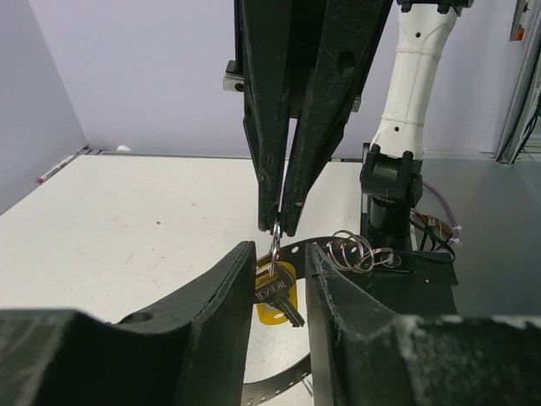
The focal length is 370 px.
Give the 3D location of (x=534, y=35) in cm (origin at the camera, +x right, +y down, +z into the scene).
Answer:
(46.9, -29.8, 61.8)

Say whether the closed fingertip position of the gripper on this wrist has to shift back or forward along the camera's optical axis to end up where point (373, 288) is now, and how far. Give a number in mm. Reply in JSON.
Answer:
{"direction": "forward", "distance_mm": 355}

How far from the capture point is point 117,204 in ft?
2.472

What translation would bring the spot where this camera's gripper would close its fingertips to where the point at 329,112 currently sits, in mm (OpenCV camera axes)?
(22, -58, 9)

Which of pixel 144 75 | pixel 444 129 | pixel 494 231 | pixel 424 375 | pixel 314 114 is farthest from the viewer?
pixel 144 75

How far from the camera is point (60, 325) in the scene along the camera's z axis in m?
0.034

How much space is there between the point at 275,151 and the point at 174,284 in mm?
440

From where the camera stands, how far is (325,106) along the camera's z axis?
0.158 m

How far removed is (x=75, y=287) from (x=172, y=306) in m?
0.571

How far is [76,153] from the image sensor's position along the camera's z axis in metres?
0.995

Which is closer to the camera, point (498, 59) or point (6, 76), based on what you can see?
point (498, 59)

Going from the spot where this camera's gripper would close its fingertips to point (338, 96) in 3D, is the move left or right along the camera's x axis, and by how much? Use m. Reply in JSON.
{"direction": "right", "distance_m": 0.026}

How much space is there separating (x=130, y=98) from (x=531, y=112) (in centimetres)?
89.0

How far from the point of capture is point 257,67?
0.156 m

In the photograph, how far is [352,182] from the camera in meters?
0.735

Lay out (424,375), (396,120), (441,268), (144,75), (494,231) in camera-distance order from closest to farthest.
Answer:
1. (424,375)
2. (396,120)
3. (441,268)
4. (494,231)
5. (144,75)

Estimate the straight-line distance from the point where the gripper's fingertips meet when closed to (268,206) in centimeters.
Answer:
2.8

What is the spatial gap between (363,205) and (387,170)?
16.9cm

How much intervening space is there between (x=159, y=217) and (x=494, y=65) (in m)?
0.710

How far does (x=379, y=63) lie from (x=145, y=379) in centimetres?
79.1

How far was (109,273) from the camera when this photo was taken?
1.926ft

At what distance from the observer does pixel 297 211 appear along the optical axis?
0.559ft

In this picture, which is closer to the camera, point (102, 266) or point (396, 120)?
point (396, 120)

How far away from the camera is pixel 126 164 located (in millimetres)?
896

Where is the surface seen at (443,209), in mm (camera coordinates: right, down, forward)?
(312, 11, 640)

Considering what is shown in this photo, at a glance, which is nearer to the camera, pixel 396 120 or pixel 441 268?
pixel 396 120

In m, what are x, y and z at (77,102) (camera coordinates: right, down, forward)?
(-0.495, -0.258, 0.968)
